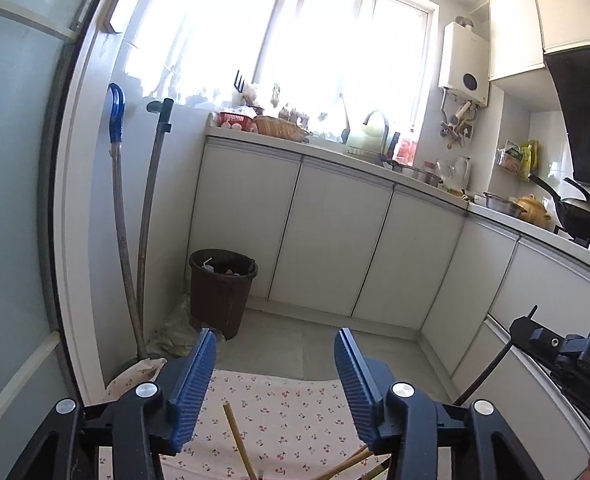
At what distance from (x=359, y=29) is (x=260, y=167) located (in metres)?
1.374

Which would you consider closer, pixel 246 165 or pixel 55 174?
pixel 55 174

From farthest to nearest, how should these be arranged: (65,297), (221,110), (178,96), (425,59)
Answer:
(425,59), (221,110), (178,96), (65,297)

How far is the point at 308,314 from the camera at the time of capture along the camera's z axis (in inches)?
51.65

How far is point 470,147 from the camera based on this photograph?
1.584 m

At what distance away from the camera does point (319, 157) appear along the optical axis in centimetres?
111.7

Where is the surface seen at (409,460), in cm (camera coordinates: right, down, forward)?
(2.7, 4.8, 4.6)

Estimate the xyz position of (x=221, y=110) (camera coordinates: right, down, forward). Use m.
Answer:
(-0.327, -0.598, 1.184)

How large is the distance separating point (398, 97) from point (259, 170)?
1.185 m

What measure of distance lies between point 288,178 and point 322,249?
33.3 cm

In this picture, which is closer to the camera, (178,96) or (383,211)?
(178,96)

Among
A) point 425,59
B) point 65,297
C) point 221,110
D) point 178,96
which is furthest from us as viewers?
point 425,59

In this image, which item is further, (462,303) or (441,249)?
(441,249)

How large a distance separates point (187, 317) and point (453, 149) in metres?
1.804

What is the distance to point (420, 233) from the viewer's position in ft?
3.944

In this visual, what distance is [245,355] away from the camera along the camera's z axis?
99.0cm

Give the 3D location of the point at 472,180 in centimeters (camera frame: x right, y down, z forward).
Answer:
(112.2, -39.9, 152.2)

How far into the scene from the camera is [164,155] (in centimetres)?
74.5

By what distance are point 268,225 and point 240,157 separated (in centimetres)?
30.4

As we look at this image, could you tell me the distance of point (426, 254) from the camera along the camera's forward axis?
1228mm

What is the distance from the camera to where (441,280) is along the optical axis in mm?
1265

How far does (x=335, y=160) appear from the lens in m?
1.113

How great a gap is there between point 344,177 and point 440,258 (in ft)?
1.961
